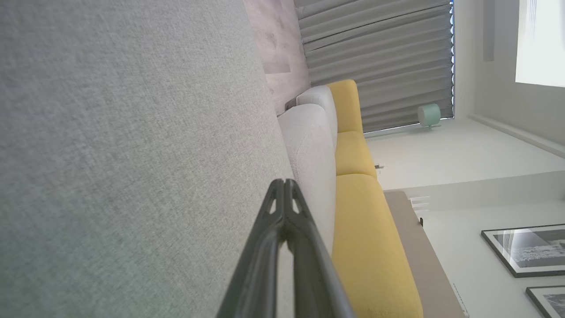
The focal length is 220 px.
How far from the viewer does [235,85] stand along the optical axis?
23.6 cm

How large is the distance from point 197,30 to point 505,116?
11.312 ft

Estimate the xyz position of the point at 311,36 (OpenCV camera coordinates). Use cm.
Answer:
(44.0, -193.7, 315.5)

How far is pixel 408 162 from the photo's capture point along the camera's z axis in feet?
7.45

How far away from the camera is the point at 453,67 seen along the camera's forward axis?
281.2cm

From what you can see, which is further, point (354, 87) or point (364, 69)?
point (364, 69)

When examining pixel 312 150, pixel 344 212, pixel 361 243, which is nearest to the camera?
pixel 312 150

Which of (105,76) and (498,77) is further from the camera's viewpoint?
(498,77)

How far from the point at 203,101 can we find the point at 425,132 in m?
3.44

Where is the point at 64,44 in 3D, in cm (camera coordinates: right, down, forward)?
(-9.8, -5.6, 9.2)

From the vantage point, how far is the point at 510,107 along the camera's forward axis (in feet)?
7.45

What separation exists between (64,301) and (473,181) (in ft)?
7.47

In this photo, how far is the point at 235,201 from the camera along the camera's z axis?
0.20 meters

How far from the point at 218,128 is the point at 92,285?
0.14 m

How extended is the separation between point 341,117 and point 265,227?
283.5 centimetres

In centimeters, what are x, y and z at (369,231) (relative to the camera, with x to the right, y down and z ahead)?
(44.3, 32.3, 108.5)

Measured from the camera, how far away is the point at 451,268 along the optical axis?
4.323ft

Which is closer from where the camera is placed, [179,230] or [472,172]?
[179,230]

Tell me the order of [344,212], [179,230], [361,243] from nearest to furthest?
[179,230], [361,243], [344,212]

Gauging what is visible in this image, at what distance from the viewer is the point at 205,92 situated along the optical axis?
0.18m

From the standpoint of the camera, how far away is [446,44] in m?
2.79

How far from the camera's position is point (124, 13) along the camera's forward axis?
0.12 metres

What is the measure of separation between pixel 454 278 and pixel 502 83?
7.981ft
